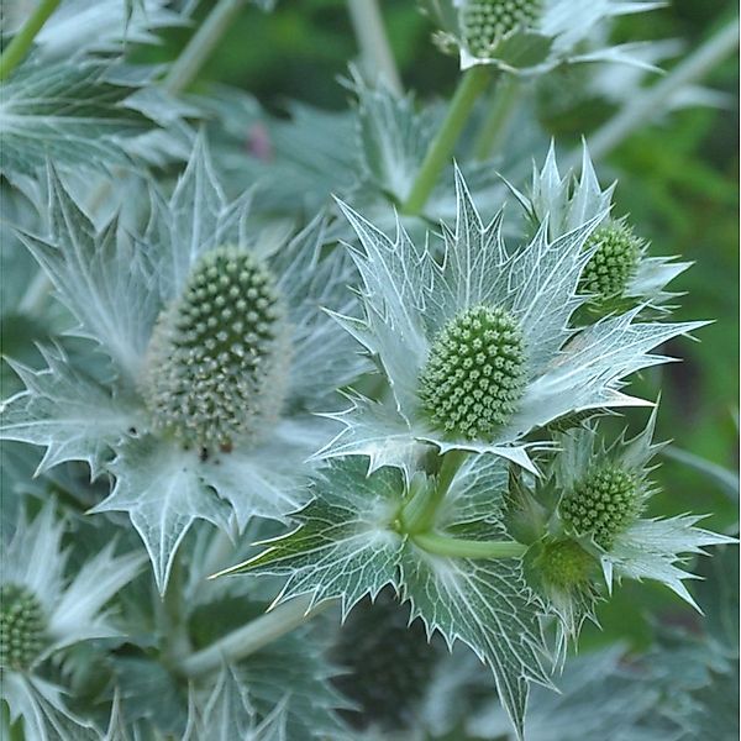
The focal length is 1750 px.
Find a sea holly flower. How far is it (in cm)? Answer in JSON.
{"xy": [481, 342], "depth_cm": 33.9}
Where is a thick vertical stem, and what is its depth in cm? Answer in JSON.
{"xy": [446, 137], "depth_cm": 41.5}
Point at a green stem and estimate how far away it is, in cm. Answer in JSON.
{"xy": [251, 636], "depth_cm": 37.6}
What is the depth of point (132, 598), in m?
0.415
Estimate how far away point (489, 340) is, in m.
0.339
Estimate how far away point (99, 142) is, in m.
0.393
